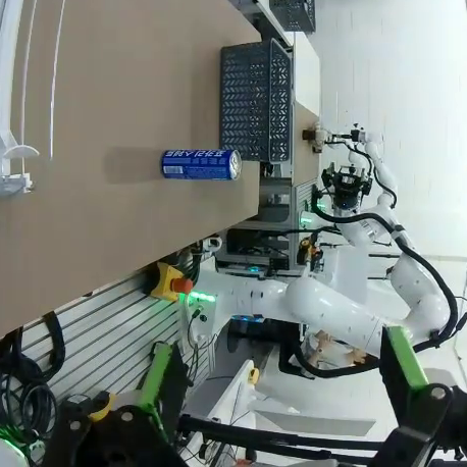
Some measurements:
- The basket at (256, 69) — how wide is it in reality (metres)?
= 0.173
- Which has more distance from the camera: the basket at (256, 69) or the can at (180, 163)?
= basket
